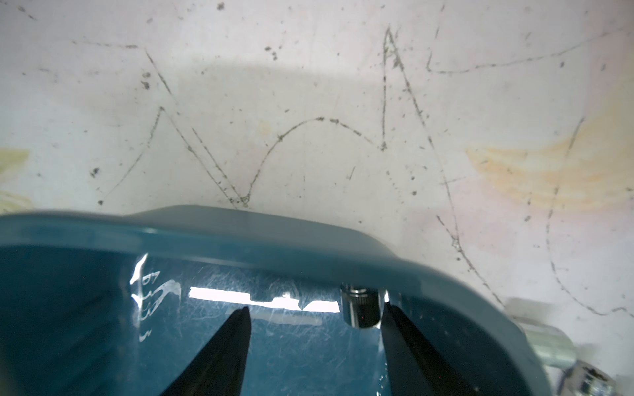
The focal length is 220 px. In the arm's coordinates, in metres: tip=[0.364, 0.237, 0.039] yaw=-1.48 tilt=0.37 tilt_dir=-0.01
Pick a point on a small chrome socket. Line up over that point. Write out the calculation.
Small chrome socket: at (362, 306)
Going straight down, the gripper lands at: (313, 297)
Offset right in the picture ≈ 0.021 m
Offset up in the picture ≈ 0.004 m
Picture right, in the arm's axes = (cos(yaw), sin(yaw)) = (cos(-1.48), sin(-1.48)) = (0.091, -0.996)
Picture up, in the arm's axes = (-sin(yaw), cos(yaw)) = (0.996, 0.091)
Move = offset right × picture right + offset up × picture up = 0.021 × (0.091, -0.996) + 0.004 × (0.996, 0.091) = (0.006, -0.021) m
Target = tip + move = (0.364, 0.237) + (0.006, -0.021) = (0.370, 0.216) m
Length of the move = √(0.006² + (-0.021)²) = 0.022 m
Lined up to begin with (within 0.02 m)? 0.022 ≥ 0.02, so no
